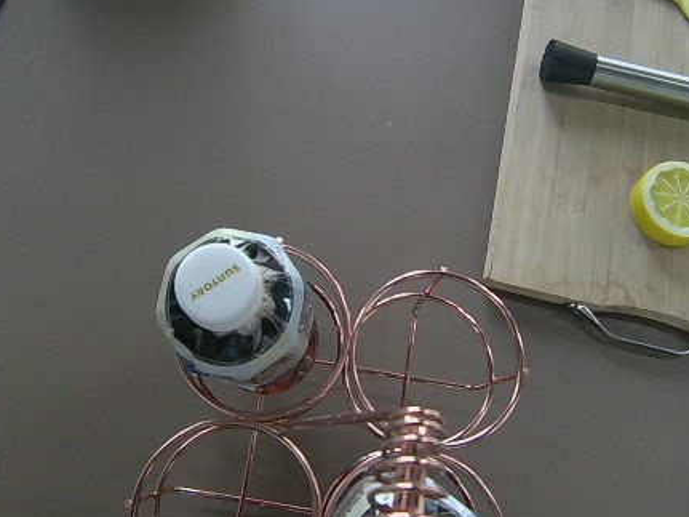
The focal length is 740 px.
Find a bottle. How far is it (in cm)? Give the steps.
Position in the image: (235, 298)
Edge pixels: (226, 380), (252, 234)
Apparent size = √((252 - 226)² + (380 - 234)²) = 148 px
True size ≈ 6.9 cm
Distance = focal length × true size / apparent size = 740 × 6.9 / 148 = 34.5 cm
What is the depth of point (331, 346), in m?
0.504
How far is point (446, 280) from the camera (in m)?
0.527
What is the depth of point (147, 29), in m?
0.576
